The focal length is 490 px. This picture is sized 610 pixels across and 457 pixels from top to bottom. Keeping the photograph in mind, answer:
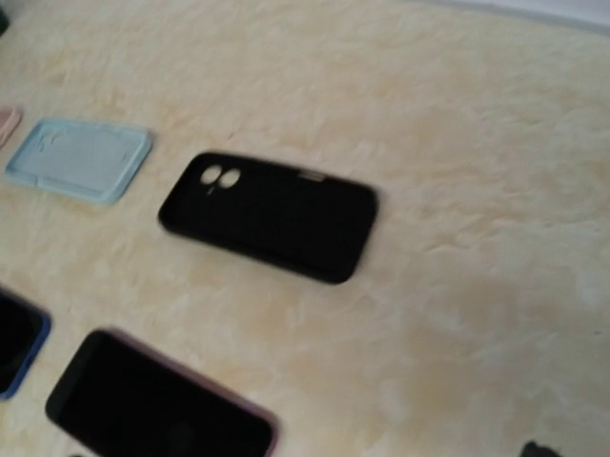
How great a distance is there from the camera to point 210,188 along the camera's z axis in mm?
363

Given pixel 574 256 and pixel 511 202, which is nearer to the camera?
pixel 574 256

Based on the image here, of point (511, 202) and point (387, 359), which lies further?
point (511, 202)

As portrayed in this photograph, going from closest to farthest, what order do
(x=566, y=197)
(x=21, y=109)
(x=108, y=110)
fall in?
(x=566, y=197)
(x=108, y=110)
(x=21, y=109)

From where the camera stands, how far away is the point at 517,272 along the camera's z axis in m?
0.29

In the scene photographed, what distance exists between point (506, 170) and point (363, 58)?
170 millimetres

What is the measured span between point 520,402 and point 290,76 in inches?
12.64

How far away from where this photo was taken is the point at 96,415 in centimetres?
27.9

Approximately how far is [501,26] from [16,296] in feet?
1.58

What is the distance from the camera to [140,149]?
40.1cm

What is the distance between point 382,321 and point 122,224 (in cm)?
21.4

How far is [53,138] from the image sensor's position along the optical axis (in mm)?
442

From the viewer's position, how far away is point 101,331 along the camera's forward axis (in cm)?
31.1

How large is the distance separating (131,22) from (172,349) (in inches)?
16.57

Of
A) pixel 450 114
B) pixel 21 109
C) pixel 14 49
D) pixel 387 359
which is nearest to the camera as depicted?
pixel 387 359

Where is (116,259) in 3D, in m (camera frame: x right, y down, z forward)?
(-0.137, 0.023, 0.351)

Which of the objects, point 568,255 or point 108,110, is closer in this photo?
point 568,255

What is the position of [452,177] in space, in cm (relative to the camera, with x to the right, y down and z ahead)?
(10.7, -3.6, 33.4)

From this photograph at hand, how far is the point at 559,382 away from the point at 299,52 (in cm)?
35.0

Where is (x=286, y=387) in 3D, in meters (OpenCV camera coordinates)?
(-0.008, 0.093, 0.276)

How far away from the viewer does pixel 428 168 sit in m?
0.34

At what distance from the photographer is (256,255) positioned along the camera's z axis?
0.32 meters

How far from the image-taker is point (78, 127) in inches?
17.38
